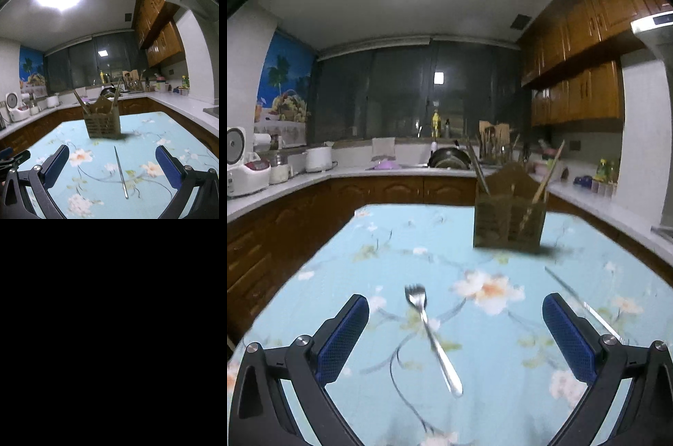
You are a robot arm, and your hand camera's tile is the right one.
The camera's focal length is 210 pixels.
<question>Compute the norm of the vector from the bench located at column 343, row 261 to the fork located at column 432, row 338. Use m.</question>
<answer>0.262 m</answer>
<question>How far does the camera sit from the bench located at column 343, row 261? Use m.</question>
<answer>0.396 m</answer>
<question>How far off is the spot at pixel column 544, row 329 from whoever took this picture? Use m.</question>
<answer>0.245 m</answer>
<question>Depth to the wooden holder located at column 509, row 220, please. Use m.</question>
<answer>0.472 m</answer>
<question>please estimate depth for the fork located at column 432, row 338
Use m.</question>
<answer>0.238 m</answer>
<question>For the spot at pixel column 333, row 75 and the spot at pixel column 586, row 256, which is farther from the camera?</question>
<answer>the spot at pixel column 333, row 75</answer>
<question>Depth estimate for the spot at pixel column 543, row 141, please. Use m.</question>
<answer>1.953 m</answer>
